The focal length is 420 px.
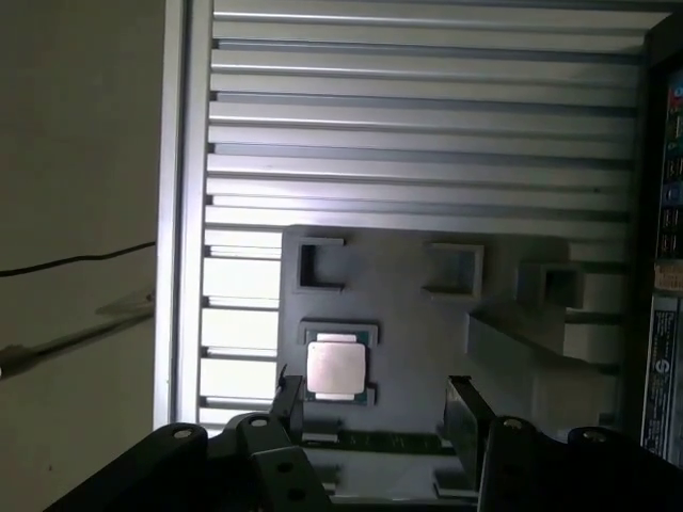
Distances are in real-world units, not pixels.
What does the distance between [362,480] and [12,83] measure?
54.65 inches

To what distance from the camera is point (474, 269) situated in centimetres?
28.1

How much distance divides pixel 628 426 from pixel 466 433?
26.7cm

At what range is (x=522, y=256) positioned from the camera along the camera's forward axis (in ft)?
1.047

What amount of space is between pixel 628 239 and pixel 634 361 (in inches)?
3.60

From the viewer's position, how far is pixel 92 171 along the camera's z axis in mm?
1142

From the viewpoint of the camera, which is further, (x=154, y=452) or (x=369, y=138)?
(x=369, y=138)

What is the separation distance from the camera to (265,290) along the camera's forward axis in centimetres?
32.8

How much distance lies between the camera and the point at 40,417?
118.7 centimetres

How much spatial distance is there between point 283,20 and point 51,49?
3.851ft

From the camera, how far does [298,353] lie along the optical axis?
0.321 metres

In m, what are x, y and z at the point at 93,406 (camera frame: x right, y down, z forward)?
(-0.705, 0.413, 1.182)

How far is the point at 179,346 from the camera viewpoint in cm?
33.3

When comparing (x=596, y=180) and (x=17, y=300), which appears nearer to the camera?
(x=596, y=180)

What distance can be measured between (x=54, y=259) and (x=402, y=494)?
3.906 ft

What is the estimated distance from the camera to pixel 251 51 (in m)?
0.321

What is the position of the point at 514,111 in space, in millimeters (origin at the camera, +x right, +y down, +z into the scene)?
(131, -114, 319)

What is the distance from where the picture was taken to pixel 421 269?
319 millimetres

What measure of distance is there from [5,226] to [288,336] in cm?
121.8

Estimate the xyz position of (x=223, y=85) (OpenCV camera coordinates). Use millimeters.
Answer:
(-91, -135, 322)

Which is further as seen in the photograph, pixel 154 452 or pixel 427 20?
pixel 427 20

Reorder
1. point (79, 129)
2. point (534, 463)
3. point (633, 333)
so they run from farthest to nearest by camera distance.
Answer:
point (79, 129) → point (633, 333) → point (534, 463)

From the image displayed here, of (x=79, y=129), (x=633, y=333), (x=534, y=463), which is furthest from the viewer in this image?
(x=79, y=129)
